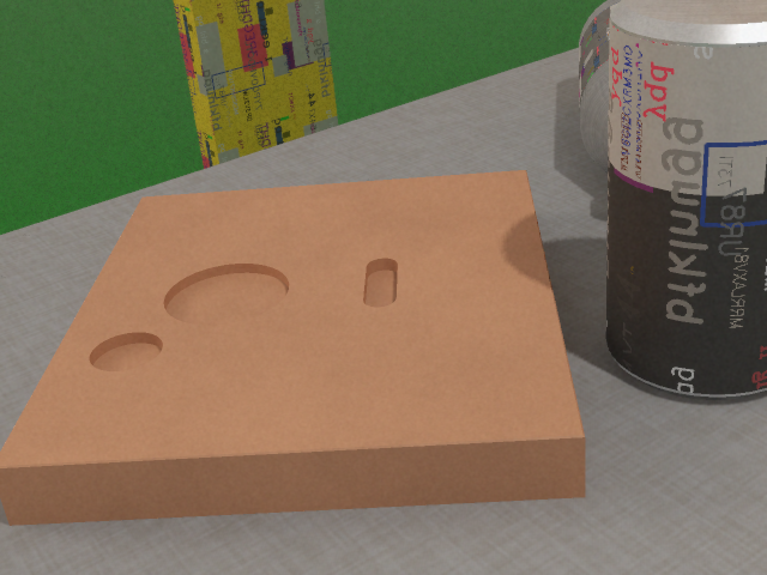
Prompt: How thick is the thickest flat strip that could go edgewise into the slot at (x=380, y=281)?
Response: About 1.2 cm.

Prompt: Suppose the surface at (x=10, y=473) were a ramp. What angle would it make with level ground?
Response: About 89°.

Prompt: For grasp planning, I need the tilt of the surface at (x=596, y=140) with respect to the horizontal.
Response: About 83°.

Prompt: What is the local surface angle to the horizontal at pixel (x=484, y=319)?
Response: About 0°.

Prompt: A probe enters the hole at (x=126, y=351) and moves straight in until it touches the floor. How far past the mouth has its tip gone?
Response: About 0.4 cm.

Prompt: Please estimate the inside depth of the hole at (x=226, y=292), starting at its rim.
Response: About 0.4 cm.

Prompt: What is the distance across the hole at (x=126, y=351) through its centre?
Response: About 2.5 cm.

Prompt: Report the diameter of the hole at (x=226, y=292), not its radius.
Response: About 4.6 cm.

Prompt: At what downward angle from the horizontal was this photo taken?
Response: About 29°.

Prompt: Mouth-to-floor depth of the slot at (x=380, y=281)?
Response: About 0.5 cm.

